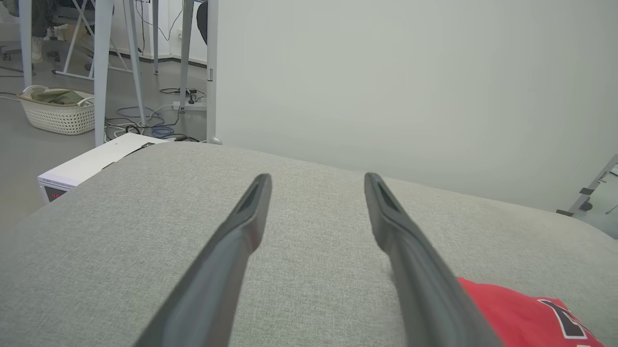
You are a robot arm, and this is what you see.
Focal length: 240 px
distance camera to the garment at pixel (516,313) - 21.8 cm
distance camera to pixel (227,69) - 66.9 cm
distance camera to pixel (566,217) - 54.8 cm
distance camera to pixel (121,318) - 18.9 cm
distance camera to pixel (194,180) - 36.5 cm
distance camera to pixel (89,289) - 20.2 cm
